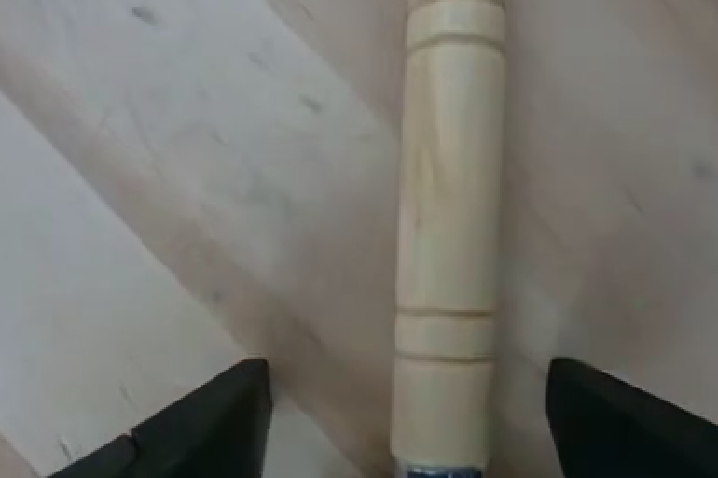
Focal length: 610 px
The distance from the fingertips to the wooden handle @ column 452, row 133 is 4.6 cm.
